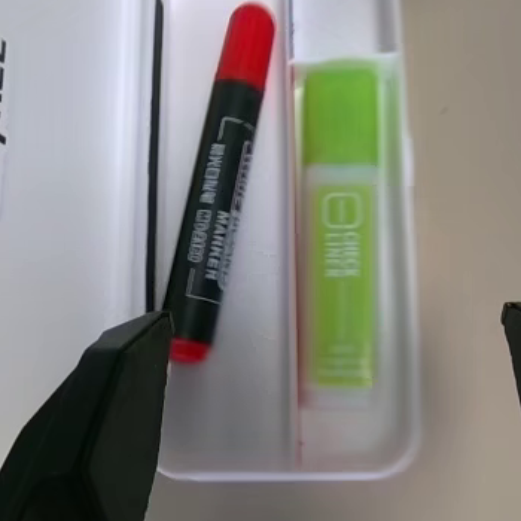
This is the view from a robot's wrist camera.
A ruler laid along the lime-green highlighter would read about 0.11m.
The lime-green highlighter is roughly 0.02m across.
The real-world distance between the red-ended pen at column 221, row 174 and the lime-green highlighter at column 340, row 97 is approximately 0.05m.
